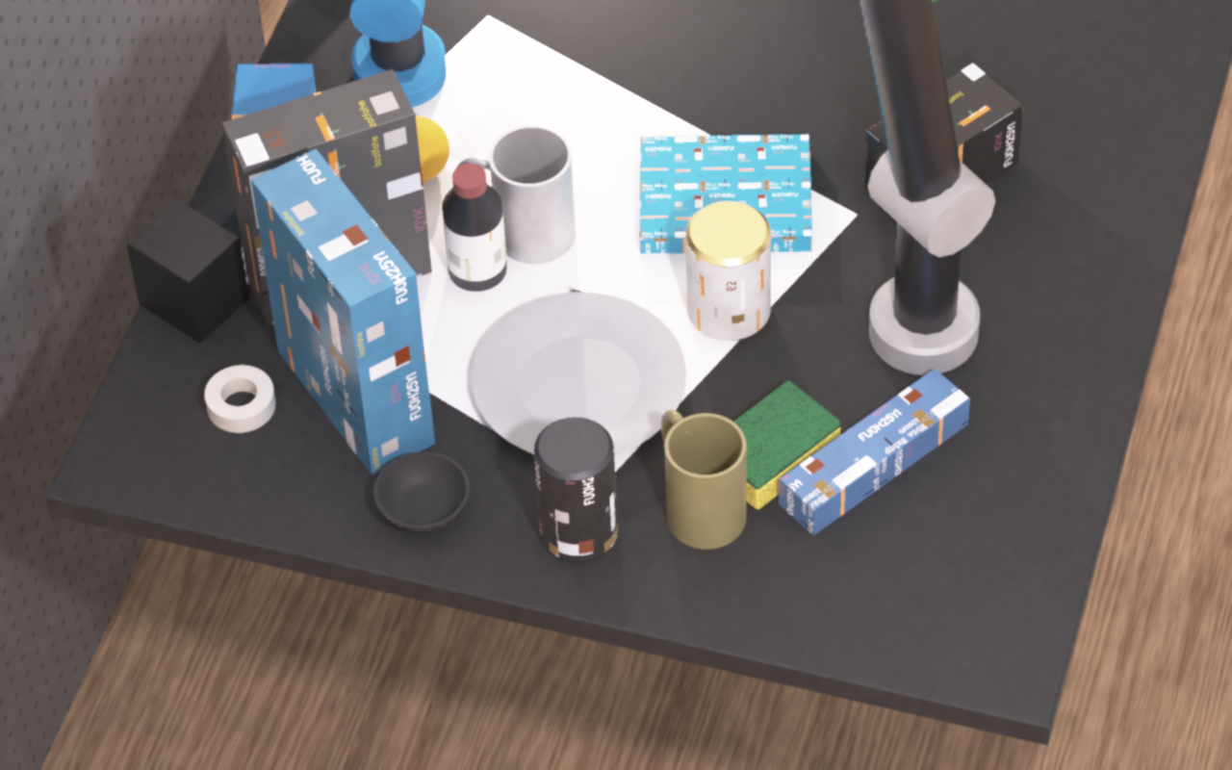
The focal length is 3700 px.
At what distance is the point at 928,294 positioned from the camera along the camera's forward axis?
317.7 centimetres

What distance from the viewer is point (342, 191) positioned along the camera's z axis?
10.119ft

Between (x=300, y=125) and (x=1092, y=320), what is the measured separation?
2.356 feet

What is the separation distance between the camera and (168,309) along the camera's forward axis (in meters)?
3.28

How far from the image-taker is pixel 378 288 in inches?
118.79

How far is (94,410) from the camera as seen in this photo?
3.24 m

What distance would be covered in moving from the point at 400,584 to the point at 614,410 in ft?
0.82

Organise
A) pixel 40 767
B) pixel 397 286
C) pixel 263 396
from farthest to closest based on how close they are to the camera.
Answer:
pixel 40 767
pixel 263 396
pixel 397 286

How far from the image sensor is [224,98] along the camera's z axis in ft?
12.81

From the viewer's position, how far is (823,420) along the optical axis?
124.68 inches

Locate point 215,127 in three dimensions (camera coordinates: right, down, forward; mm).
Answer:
(-422, -271, 3895)

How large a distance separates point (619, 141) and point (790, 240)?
0.681ft

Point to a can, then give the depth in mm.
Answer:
(729, 270), 3188 mm

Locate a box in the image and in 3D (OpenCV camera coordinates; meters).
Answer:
(873, 451), at (0.218, 0.057, 3.140)

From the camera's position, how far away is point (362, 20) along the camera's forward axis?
336.9cm

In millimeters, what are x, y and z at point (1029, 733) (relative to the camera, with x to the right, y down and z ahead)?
(337, 285, 3023)

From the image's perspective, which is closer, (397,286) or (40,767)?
(397,286)

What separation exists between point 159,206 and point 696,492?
3.043ft
